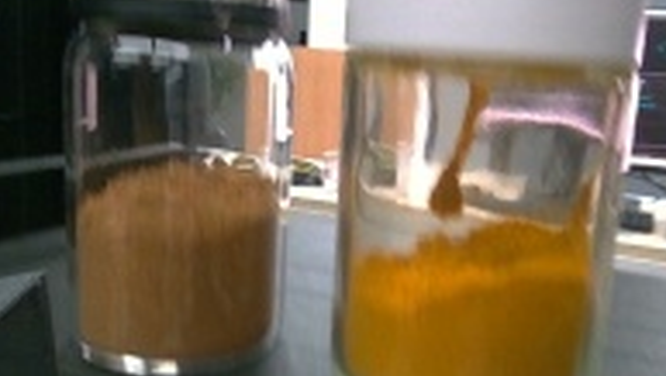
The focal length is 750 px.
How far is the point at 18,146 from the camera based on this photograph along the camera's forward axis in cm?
150.2

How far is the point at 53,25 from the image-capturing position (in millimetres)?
1533

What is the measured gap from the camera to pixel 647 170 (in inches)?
65.81

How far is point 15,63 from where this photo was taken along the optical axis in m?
1.483

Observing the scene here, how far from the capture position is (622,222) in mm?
1534
